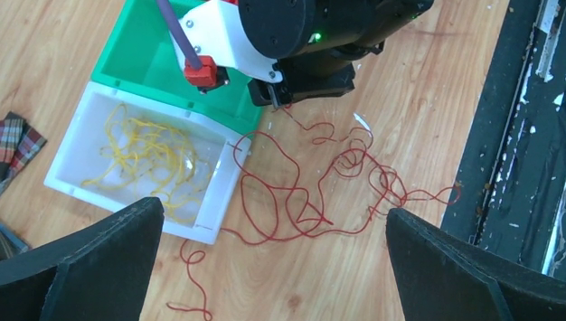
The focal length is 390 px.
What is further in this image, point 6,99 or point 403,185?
point 6,99

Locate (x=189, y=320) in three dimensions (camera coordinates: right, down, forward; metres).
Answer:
(-0.102, 0.174, 0.421)

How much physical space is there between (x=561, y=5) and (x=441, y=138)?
8.22 inches

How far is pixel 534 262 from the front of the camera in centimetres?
38.8

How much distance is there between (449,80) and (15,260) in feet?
1.473

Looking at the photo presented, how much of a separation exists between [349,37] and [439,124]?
0.813 ft

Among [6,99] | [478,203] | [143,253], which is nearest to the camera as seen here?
[143,253]

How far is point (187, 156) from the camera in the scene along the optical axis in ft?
1.509

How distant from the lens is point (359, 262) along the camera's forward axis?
1.348ft

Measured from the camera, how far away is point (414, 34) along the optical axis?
461mm

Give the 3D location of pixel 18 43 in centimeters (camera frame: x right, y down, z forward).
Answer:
(-37.3, -16.4, 53.8)

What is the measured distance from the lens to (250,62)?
0.925ft

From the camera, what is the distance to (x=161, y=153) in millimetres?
464

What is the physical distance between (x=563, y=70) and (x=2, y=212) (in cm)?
68.3

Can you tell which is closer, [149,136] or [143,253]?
[143,253]

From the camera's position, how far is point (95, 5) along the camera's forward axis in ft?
1.754

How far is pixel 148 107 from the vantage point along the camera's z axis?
0.399 m

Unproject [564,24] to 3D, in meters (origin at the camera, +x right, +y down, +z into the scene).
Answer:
(0.315, -0.152, 0.440)

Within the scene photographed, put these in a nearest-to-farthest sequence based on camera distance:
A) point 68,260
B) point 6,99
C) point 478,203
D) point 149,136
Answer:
1. point 68,260
2. point 478,203
3. point 149,136
4. point 6,99

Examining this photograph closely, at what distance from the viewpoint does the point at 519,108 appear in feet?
1.398

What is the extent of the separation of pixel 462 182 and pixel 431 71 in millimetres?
129

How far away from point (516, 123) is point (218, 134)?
1.048ft

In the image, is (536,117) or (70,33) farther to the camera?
(70,33)
